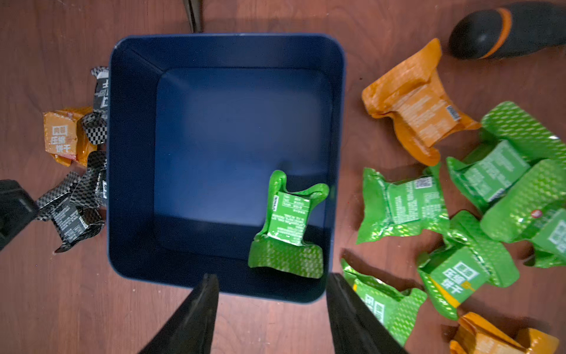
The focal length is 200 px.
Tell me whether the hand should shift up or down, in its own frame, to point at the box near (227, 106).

up

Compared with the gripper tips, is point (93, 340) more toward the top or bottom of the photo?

bottom

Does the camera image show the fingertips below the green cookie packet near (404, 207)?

yes

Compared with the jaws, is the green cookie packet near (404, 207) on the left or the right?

right

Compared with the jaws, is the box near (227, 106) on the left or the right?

left

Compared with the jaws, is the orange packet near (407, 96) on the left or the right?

right

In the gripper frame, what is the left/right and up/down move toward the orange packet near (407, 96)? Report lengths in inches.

4.5 inches to the right, 2.7 inches up

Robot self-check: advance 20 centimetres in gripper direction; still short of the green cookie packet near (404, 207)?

no

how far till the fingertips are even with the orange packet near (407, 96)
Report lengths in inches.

4.8 inches

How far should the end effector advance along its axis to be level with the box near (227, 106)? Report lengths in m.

0.153 metres

